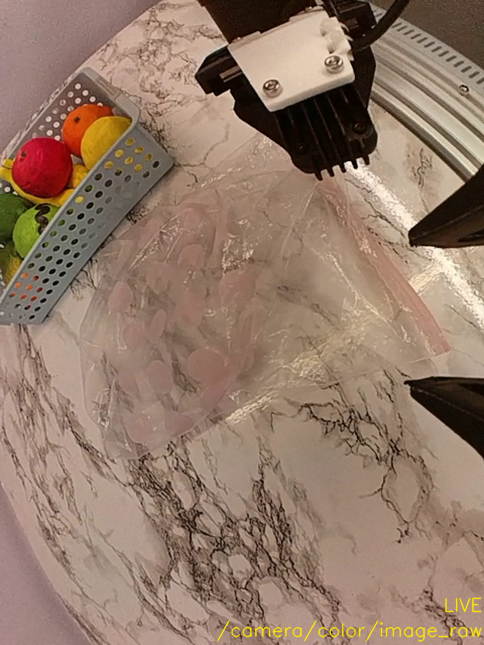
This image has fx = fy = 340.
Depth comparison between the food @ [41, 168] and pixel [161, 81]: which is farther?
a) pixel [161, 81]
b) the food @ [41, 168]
a
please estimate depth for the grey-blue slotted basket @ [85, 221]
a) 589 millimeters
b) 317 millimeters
b
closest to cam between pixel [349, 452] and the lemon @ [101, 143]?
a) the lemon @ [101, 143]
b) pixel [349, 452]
b
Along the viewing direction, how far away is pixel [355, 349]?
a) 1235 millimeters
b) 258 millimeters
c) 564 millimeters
b
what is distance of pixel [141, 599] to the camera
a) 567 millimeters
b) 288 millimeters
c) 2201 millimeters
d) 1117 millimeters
b
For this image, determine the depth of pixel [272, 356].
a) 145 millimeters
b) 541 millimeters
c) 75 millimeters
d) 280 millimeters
d
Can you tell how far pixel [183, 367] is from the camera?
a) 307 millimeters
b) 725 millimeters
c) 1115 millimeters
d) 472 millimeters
a
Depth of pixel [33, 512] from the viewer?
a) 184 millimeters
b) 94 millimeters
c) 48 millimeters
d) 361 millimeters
d
